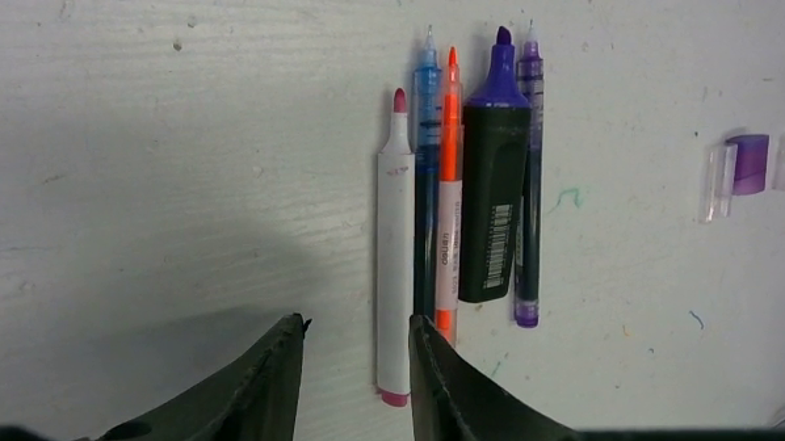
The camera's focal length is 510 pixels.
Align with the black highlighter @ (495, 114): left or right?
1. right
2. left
1

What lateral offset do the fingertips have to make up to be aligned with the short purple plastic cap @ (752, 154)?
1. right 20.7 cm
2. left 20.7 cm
1

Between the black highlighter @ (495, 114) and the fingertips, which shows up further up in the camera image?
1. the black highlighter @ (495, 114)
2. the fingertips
1

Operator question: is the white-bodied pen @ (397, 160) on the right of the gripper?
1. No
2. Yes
2

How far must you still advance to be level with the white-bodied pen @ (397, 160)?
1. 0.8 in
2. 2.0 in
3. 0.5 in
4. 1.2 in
2

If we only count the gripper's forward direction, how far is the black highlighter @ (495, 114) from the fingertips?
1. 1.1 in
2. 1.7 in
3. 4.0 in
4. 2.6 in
4

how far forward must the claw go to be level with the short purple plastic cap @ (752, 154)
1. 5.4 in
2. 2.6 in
1

